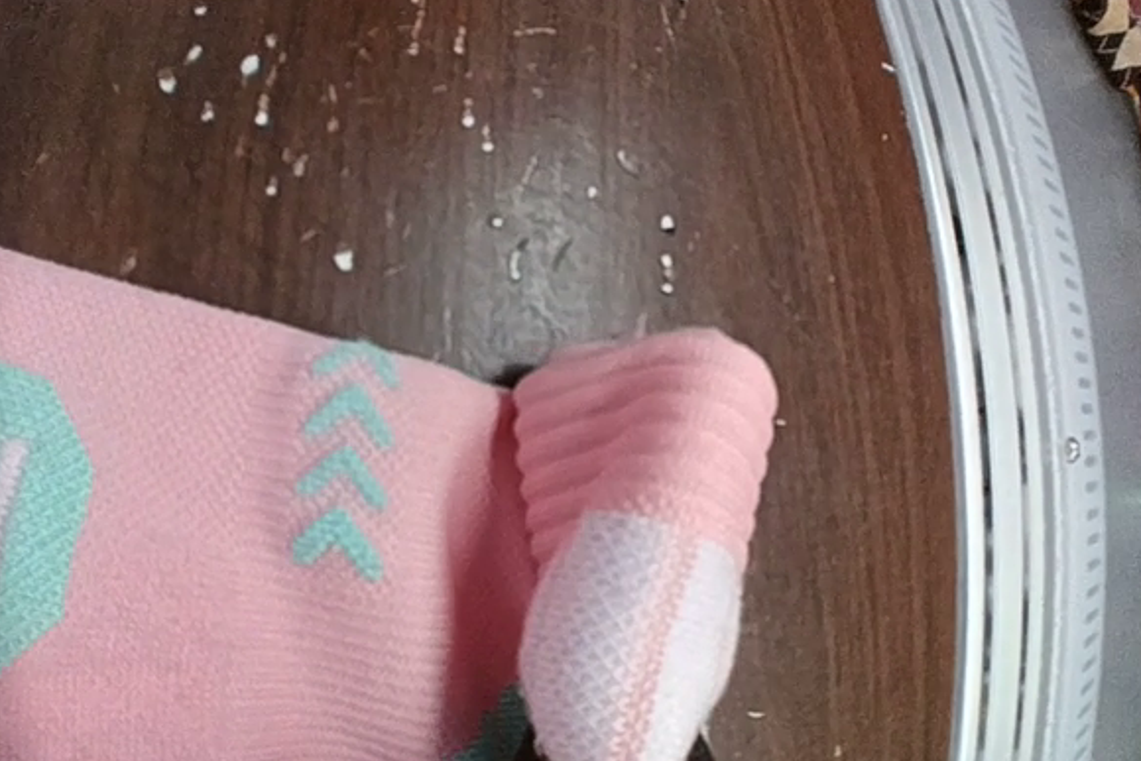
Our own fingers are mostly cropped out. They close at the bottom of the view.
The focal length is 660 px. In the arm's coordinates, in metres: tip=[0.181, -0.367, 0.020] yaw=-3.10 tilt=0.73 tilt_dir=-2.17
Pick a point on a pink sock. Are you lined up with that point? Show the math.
Pink sock: at (258, 545)
Going straight down, the gripper lands at: (561, 711)
Offset right in the picture: about -0.052 m
Offset up in the picture: about 0.031 m
Picture right, in the arm's axes = (cos(yaw), sin(yaw)) = (cos(-3.10), sin(-3.10)) = (-0.999, -0.042)
Picture up, in the arm's axes = (-sin(yaw), cos(yaw)) = (0.042, -0.999)
Move = offset right * picture right + offset up * picture up = -0.052 * (-0.999, -0.042) + 0.031 * (0.042, -0.999) = (0.053, -0.029) m
Target = tip + move = (0.181, -0.367) + (0.053, -0.029) = (0.234, -0.396) m
Length of the move = sqrt(0.053^2 + (-0.029)^2) = 0.060 m
Lined up (within 0.02 m)? 0.060 >= 0.02, so no
